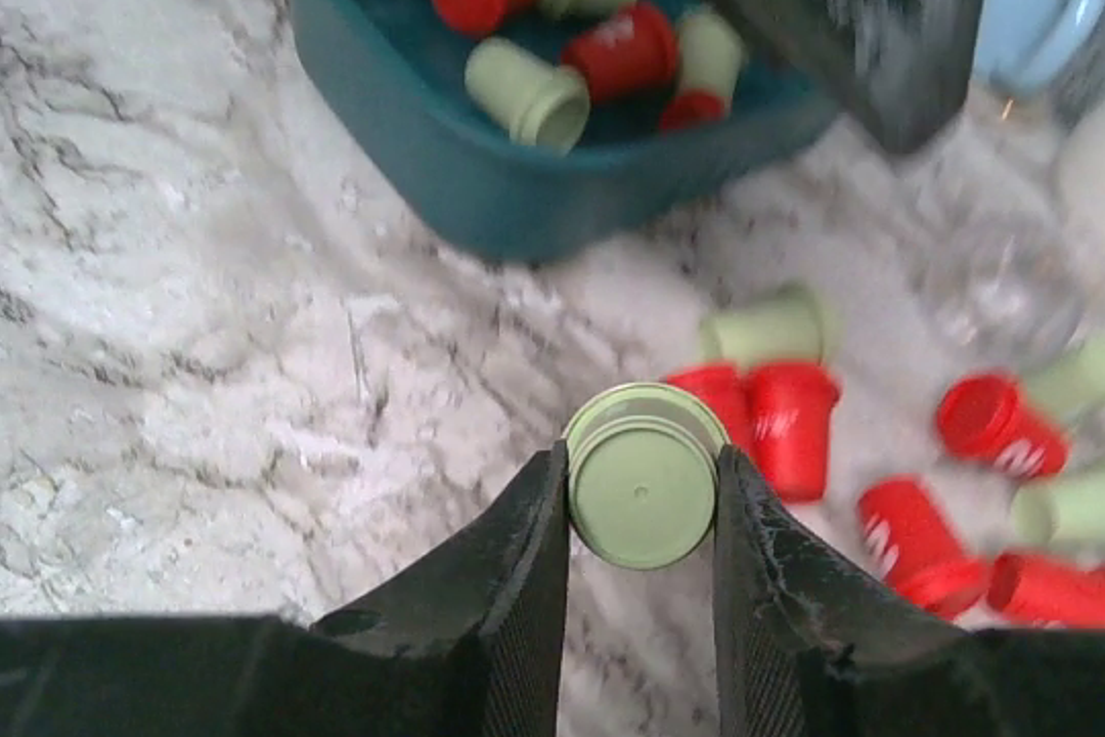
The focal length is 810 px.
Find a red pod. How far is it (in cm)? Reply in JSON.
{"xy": [989, 424], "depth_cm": 29.1}
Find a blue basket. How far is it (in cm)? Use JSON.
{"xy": [375, 48], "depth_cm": 22.4}
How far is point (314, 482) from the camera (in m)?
0.22
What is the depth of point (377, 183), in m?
0.28
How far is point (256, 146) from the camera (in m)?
0.27
